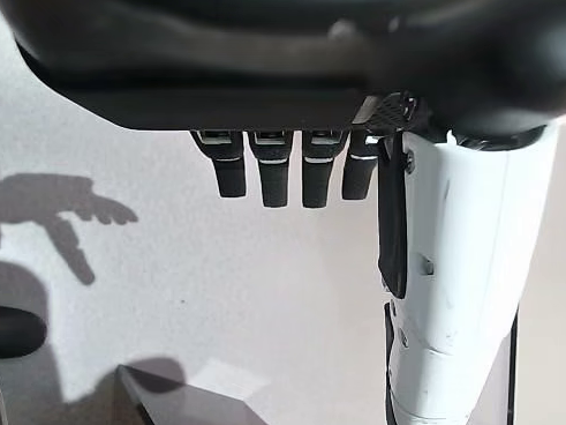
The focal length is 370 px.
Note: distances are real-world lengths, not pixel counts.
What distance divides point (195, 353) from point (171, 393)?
0.10 metres

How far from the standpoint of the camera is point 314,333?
0.85 meters

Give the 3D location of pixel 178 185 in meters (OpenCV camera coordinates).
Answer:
(-0.189, -0.048, 0.685)

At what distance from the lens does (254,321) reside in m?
0.76

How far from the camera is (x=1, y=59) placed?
562 mm

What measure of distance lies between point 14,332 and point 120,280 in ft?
0.49

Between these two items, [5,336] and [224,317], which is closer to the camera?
[5,336]

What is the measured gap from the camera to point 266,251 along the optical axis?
0.79 metres

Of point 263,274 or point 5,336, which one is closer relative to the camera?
point 5,336

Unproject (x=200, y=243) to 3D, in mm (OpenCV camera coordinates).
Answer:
(-154, 58, 700)

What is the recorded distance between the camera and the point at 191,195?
0.70m

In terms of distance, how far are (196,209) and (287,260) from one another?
0.24m

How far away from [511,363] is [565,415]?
218 mm

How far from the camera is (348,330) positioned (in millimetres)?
919

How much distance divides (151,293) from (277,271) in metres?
0.27

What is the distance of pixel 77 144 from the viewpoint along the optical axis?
599mm

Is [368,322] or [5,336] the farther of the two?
[368,322]

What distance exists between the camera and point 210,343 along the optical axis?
2.278ft

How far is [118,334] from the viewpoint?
0.60m

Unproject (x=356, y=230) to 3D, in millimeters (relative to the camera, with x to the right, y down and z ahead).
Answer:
(193, 48, 971)

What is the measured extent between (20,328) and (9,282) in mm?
66
